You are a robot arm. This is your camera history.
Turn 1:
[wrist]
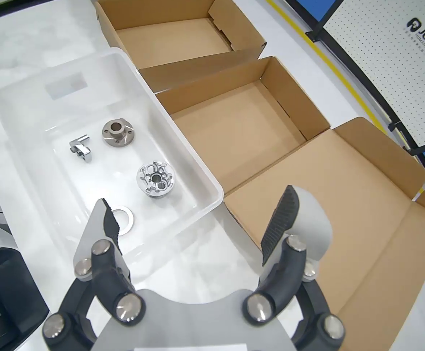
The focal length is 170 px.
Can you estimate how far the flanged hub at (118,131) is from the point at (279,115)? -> Somewhere around 0.358 meters.
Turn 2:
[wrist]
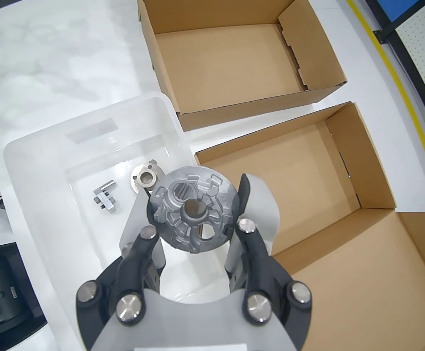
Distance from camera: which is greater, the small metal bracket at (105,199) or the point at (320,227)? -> The point at (320,227) is the farther one.
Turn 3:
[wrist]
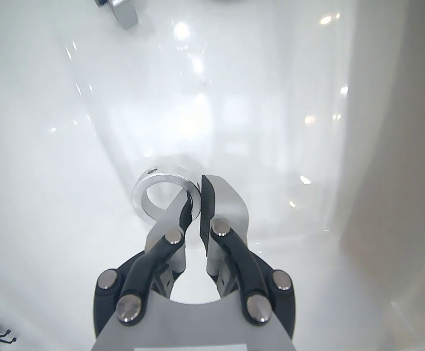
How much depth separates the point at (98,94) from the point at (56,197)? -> Roughly 0.036 meters.
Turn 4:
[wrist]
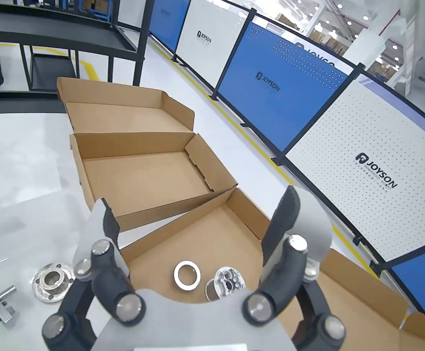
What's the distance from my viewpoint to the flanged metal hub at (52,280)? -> 0.213 meters from the camera.
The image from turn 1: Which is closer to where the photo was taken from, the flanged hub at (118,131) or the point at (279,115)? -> Closer: the flanged hub at (118,131)
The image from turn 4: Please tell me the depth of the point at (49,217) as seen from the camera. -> Its depth is about 0.268 meters.
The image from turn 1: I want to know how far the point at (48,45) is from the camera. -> Maybe 0.341 meters.
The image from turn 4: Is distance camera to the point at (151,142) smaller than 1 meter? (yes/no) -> yes
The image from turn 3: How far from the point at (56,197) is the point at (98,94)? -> Straight line: 0.109 meters.
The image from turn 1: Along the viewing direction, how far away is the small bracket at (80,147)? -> Roughly 0.278 meters.
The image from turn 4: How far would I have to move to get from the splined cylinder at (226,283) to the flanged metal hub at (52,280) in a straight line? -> Approximately 0.247 meters.
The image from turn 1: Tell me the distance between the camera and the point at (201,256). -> Somewhere near 0.286 meters.
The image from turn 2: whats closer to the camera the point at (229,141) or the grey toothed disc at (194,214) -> The nearer one is the grey toothed disc at (194,214).
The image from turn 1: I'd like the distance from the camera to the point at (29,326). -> Approximately 0.403 meters.
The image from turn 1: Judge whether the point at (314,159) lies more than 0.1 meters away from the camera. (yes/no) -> yes
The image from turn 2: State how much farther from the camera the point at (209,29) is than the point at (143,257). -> The gap is 0.275 meters.
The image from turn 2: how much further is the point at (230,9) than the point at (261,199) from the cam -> 0.230 meters farther.
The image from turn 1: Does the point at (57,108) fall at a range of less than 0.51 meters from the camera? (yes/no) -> yes
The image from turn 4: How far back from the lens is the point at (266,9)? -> I'd say 4.453 meters.
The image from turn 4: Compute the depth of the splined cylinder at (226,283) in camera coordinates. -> About 0.273 meters.
